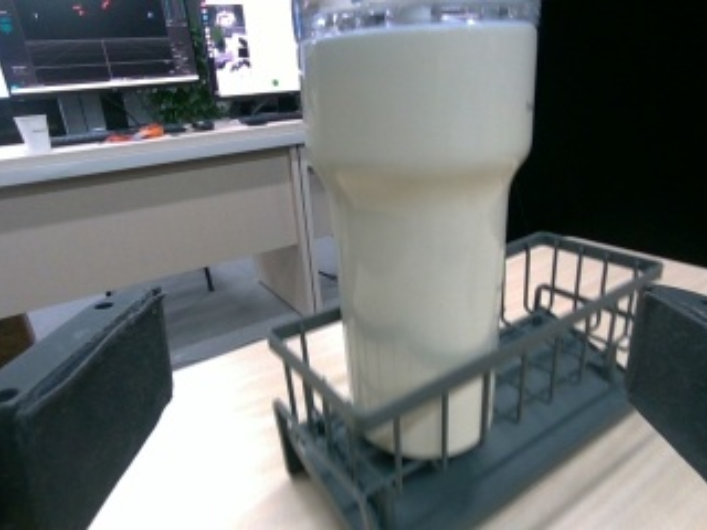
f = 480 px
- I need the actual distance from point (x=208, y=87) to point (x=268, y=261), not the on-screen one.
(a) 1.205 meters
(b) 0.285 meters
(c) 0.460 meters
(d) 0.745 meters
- (d) 0.745 meters
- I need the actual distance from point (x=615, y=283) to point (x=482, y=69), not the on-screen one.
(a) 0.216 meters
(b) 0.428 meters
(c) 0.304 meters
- (b) 0.428 meters
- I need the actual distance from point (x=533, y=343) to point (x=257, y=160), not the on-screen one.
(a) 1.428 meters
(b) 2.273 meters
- (a) 1.428 meters
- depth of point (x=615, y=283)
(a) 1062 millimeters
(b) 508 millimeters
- (b) 508 millimeters
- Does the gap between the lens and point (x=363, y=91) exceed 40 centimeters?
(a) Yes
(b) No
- (b) No
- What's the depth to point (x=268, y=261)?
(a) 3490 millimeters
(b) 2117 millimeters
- (b) 2117 millimeters
